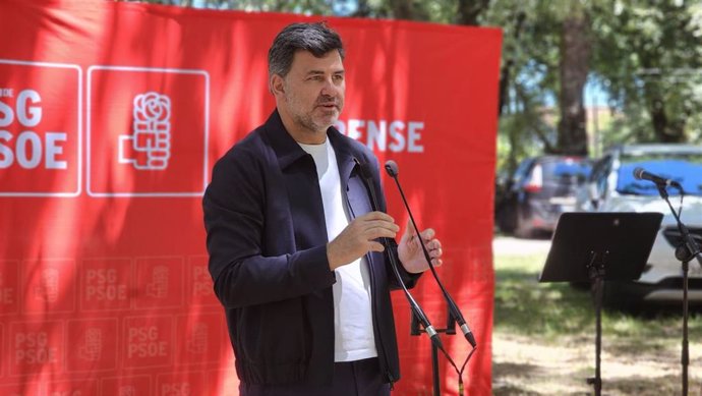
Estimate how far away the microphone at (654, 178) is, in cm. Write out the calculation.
Edge pixels: (633, 172), (682, 190)
True size parallel to the image plane ≈ 29.1 cm
Size in pixels = √((682 - 633)² + (190 - 172)²) = 52 px
Focal length ≈ 970 px
Depth = focal length · true size / size in pixels = 970 · 29.1 / 52 = 542.8 cm
